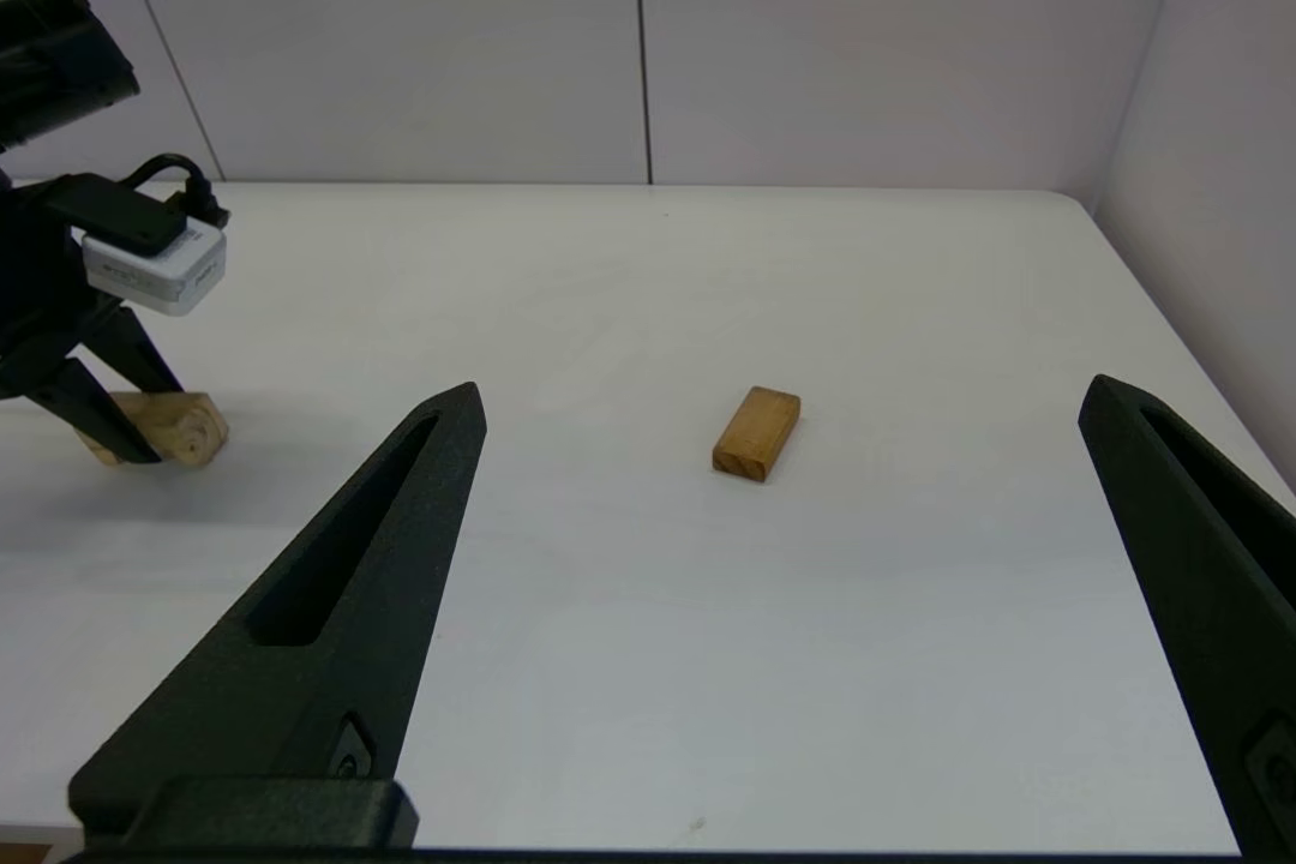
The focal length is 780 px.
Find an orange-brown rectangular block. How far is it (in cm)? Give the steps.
Pixel: (747, 451)
Opposite edges: (731, 419), (782, 446)
Size in the image = √((782 - 731)² + (446 - 419)²) = 58 px
Physical size ≈ 2.9 cm
Depth = focal length · physical size / size in the image = 780 · 2.9 / 58 = 39.0 cm
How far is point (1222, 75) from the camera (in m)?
0.486
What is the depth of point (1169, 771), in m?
0.263
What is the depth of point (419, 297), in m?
0.518
